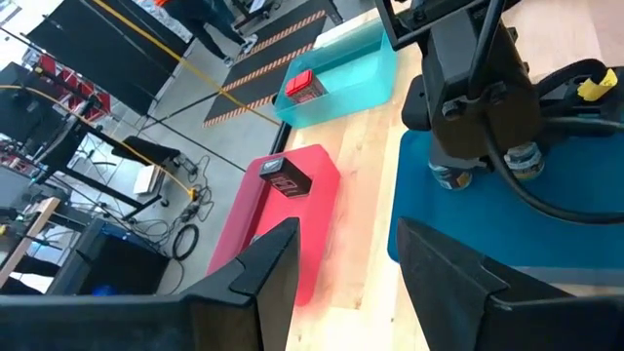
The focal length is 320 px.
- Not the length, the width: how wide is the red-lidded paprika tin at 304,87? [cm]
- 7.0 cm
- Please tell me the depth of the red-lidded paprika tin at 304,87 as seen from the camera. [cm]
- 63.9 cm
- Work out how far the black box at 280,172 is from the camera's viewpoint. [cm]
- 53.2 cm
